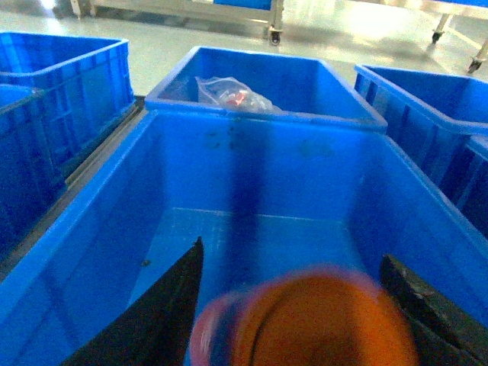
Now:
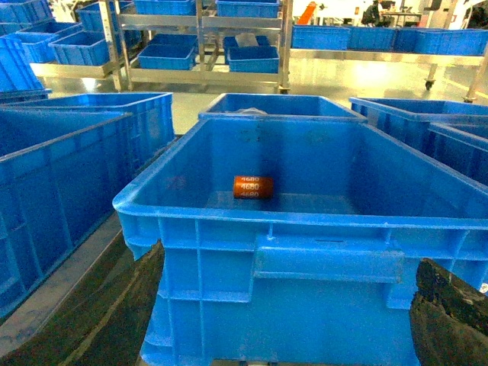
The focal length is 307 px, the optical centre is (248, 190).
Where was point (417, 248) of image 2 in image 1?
out of view
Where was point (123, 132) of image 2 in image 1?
[28, 125]
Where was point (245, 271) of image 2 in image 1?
out of view
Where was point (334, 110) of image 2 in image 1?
[337, 89]
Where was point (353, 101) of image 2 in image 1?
[359, 71]
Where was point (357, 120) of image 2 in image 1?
[374, 127]
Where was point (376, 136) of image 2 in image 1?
[402, 168]
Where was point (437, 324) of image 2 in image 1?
on the gripper
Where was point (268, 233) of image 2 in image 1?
out of view
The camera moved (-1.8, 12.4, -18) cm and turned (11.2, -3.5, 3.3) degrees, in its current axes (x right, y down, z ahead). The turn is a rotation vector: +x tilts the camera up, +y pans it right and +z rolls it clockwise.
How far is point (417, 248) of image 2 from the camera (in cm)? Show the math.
Match in image 1: out of view, so can't triangulate
Estimated depth ≈ 22.7 cm
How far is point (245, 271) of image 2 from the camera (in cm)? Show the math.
Match in image 1: out of view, so can't triangulate
Estimated depth ≈ 23.4 cm
